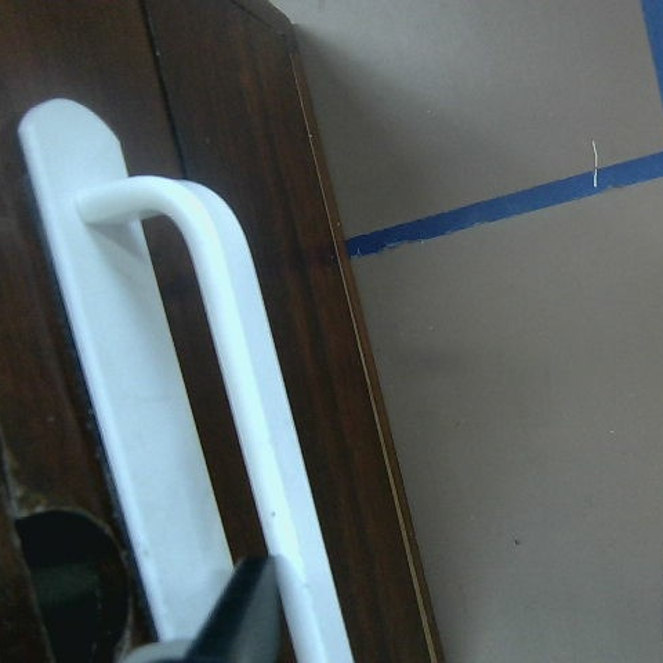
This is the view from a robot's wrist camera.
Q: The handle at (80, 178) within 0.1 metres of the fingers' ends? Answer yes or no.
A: no
